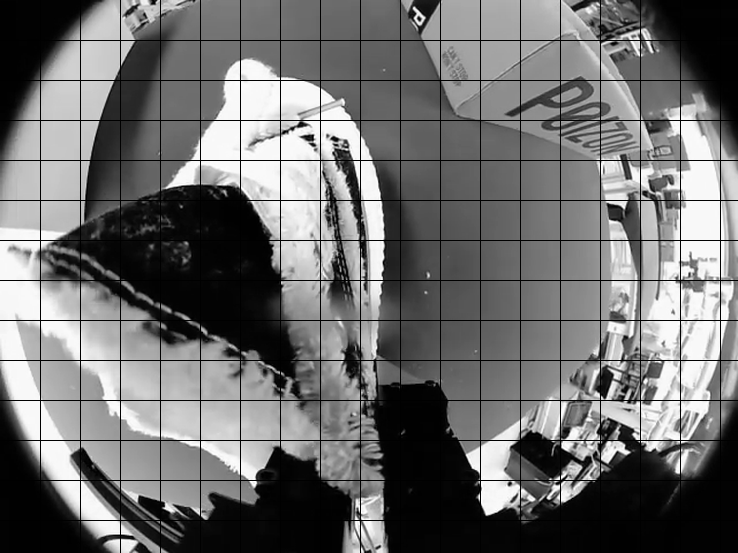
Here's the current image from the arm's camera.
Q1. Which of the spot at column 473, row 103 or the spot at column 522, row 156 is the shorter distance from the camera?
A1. The spot at column 473, row 103.

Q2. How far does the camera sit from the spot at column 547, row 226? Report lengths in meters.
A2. 0.237m.

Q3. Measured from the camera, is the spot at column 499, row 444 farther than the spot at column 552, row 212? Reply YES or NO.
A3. YES.

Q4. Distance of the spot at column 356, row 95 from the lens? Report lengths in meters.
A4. 0.166m.

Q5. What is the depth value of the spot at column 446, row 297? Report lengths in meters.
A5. 0.199m.

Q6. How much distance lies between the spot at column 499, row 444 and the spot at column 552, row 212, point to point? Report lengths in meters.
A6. 1.871m.

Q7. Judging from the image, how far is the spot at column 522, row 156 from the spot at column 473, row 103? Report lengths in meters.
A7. 0.100m.

